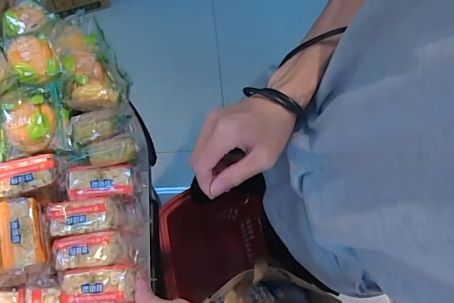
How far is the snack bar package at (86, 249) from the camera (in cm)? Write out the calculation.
Opposite edges: (52, 256), (129, 245)
Real size ≈ 8.4 cm
Size in the image = sqrt((129 - 52)^2 + (256 - 245)^2) = 78 px
Focal length ≈ 380 px
Distance = focal length * real size / size in the image = 380 * 8.4 / 78 = 40.9 cm
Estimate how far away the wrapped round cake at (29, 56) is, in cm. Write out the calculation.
Opposite edges: (6, 59), (58, 59)
Real size ≈ 5.9 cm
Size in the image = 58 - 6 = 52 px
Distance = focal length * real size / size in the image = 380 * 5.9 / 52 = 43.1 cm
